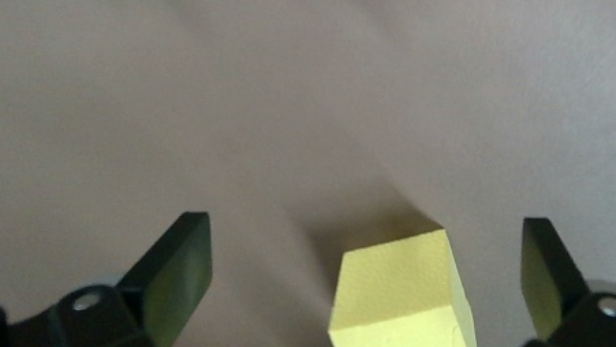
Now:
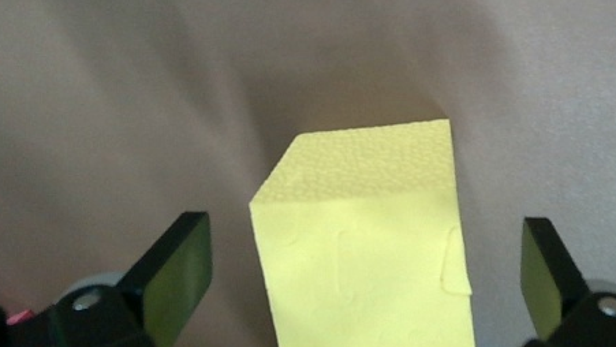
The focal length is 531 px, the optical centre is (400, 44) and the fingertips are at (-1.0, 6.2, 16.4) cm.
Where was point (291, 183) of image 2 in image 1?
[351, 309]
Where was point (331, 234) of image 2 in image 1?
[381, 341]
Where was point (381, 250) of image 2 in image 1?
[414, 346]
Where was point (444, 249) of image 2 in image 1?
[452, 339]
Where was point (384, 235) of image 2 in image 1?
[414, 337]
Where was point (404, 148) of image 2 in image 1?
[418, 264]
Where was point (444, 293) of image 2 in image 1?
out of view
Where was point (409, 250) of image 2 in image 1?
[430, 343]
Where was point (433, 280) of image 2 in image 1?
out of view
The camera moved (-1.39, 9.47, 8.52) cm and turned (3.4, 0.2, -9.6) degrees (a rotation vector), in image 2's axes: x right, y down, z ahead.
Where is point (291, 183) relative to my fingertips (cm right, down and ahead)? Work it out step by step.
Same point in image 1: (351, 309)
Lens distortion: small
Without the rotation = (351, 309) rotated by (-3.4, -0.2, 9.6) degrees = (300, 337)
Disparity in y = 337 − 183 = 154 px
Pixels from centre = 337 − 44 = 293 px
Depth = (focal length × move down − pixels from centre × move ahead) ÷ disparity = (531 × 9.47 − 293 × 8.52) ÷ 154 = (5028.57 − 2496.36) ÷ 154 = 2532.21 ÷ 154 = 16.4 cm
Right of the camera = (x − centre x) × depth ÷ focal length = (291 − 400) × 16.4 ÷ 531 = -3.4 cm
Down from the camera = (y − centre y) × depth ÷ focal length = (183 − 44) × 16.4 ÷ 531 = 4.3 cm
Offset = (right, down, depth) − fingertips = (-3.4, 4.3, 16.4) − (-1.0, 6.2, 16.4) = (-2.4, -1.9, 0.0) cm
Would closing now pinch that exact spot? no
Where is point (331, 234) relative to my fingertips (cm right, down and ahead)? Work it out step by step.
Same point in image 1: (381, 341)
Lens distortion: small
Without the rotation = (381, 341) rotated by (-3.4, -0.2, 9.6) degrees = (325, 376)
Disparity in y = 376 − 234 = 142 px
Pixels from centre = 376 − 44 = 332 px
Depth = (focal length × move down − pixels from centre × move ahead) ÷ disparity = (531 × 9.47 − 332 × 8.52) ÷ 142 = (5028.57 − 2828.64) ÷ 142 = 2199.93 ÷ 142 = 15.5 cm
Right of the camera = (x − centre x) × depth ÷ focal length = (331 − 400) × 15.5 ÷ 531 = -2.0 cm
Down from the camera = (y − centre y) × depth ÷ focal length = (234 − 44) × 15.5 ÷ 531 = 5.5 cm
Offset = (right, down, depth) − fingertips = (-2.0, 5.5, 15.5) − (-1.0, 6.2, 16.4) = (-1.0, -0.7, -0.9) cm
Would closing now pinch that exact spot? yes
